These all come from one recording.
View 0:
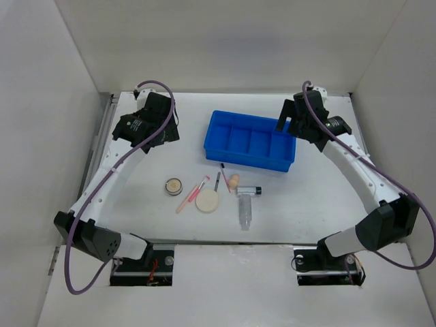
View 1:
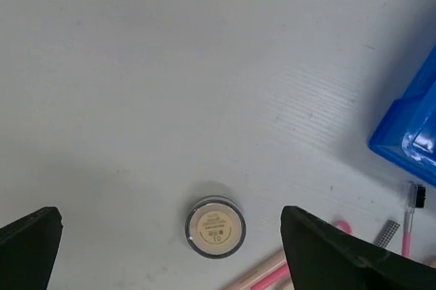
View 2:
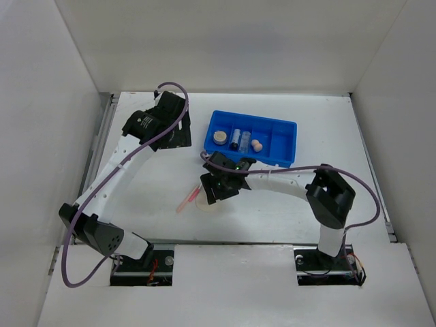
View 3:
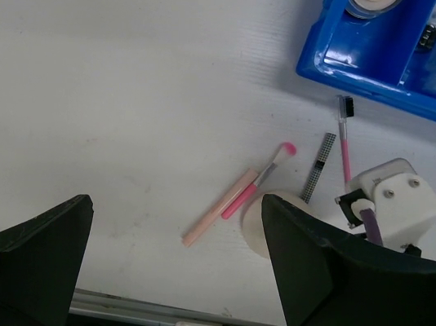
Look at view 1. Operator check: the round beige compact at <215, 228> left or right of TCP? right
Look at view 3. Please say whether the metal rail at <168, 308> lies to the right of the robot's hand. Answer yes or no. no
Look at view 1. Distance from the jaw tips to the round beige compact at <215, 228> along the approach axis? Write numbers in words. eleven centimetres
